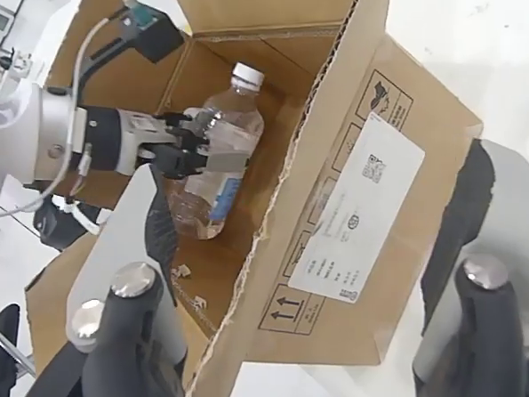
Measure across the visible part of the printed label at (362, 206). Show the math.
Physical size ≈ 12.6 cm
Opposite edges: (321, 294), (398, 132)
Size in the image = √((398 - 321)² + (294 - 132)²) = 179 px
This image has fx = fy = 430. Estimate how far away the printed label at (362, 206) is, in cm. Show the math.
Depth = focal length × physical size / size in the image = 430 × 12.6 / 179 = 30.3 cm
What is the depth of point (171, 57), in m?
0.493
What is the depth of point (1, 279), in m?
3.623
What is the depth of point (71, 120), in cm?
33.2
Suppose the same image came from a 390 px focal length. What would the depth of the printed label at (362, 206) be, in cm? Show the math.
Depth = focal length × physical size / size in the image = 390 × 12.6 / 179 = 27.5 cm
